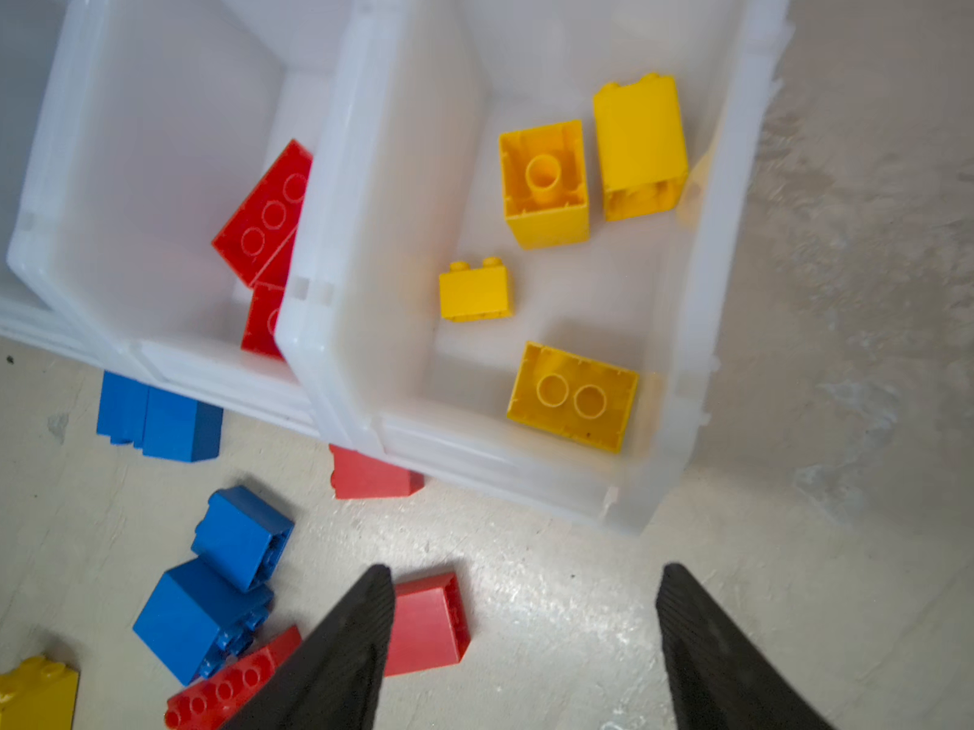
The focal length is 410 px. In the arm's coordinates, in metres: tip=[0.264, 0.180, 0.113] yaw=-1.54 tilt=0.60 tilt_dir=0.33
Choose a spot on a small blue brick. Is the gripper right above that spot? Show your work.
Small blue brick: at (242, 533)
Where the gripper would land: (564, 498)
Gap right in the image ≈ -0.161 m
Gap up in the image ≈ -0.019 m
Image right, in the arm's axes = (cos(yaw), sin(yaw)) = (cos(-1.54), sin(-1.54)) = (0.031, -1.000)
Image up, in the arm's axes = (-sin(yaw), cos(yaw)) = (1.000, 0.031)
Move = gap right × image right + gap up × image up = -0.161 × (0.031, -1.000) + (-0.019) × (1.000, 0.031) = (-0.024, 0.160) m
Goal = tip + move = (0.264, 0.180) + (-0.024, 0.160) = (0.240, 0.340) m
Length of the move = √((-0.024)² + 0.160²) = 0.162 m
Lined up (within 0.02 m)? 0.162 ≥ 0.02, so no
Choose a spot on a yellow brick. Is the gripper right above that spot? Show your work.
Yellow brick: at (571, 393)
Where the gripper would land: (564, 498)
Gap right in the image ≈ 0.005 m
Gap up in the image ≈ 0.045 m
Image right, in the arm's axes = (cos(yaw), sin(yaw)) = (cos(-1.54), sin(-1.54)) = (0.031, -1.000)
Image up, in the arm's axes = (-sin(yaw), cos(yaw)) = (1.000, 0.031)
Move = gap right × image right + gap up × image up = 0.005 × (0.031, -1.000) + 0.045 × (1.000, 0.031) = (0.045, -0.004) m
Goal = tip + move = (0.264, 0.180) + (0.045, -0.004) = (0.309, 0.176) m
Length of the move = √(0.045² + (-0.004)²) = 0.045 m
Lined up (within 0.02 m)? 0.045 ≥ 0.02, so no
